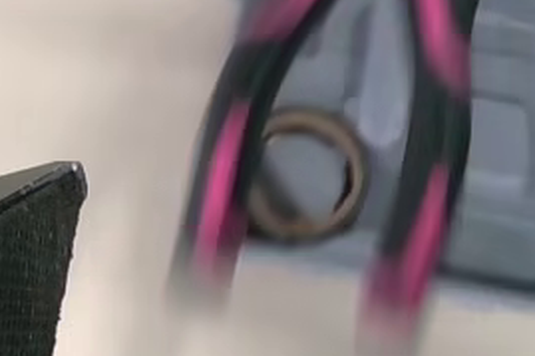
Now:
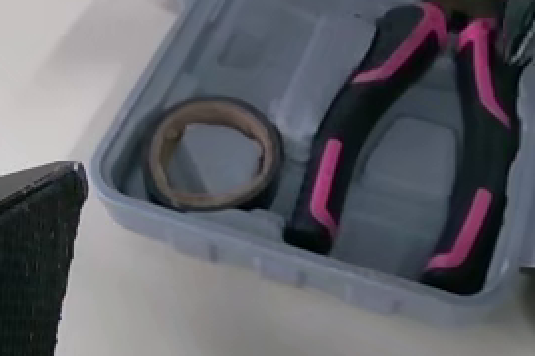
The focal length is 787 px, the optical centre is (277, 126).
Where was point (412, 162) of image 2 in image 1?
[492, 152]
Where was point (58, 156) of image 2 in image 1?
[144, 183]
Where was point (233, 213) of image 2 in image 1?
[338, 242]
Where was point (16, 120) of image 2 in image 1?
[90, 146]
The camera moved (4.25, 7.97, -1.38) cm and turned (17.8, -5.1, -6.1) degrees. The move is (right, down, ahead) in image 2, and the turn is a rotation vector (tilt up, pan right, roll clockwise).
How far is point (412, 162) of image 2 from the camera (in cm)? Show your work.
In image 1: (492, 152)
Lens distortion: small
Corrected for the turn = (492, 152) rotated by (-17.8, 5.1, 6.1) degrees = (569, 442)
Shift in y = 442 − 162 = 280 px
Pixels from centre = 442 − 126 = 316 px
Depth = (focal length × move down − pixels from centre × move ahead) ÷ shift = (787 × 7.97 − 316 × (-1.38)) ÷ 280 = (6272.39 − (-436.08)) ÷ 280 = 6708.47 ÷ 280 = 24.0 cm
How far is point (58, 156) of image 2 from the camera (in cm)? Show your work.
In image 1: (144, 183)
Lens distortion: small
Corrected for the turn = (144, 183) rotated by (-17.8, 5.1, 6.1) degrees = (189, 428)
Shift in y = 428 − 156 = 272 px
Pixels from centre = 428 − 126 = 302 px
Depth = (focal length × move down − pixels from centre × move ahead) ÷ shift = (787 × 7.97 − 302 × (-1.38)) ÷ 272 = (6272.39 − (-416.76)) ÷ 272 = 6689.15 ÷ 272 = 24.6 cm
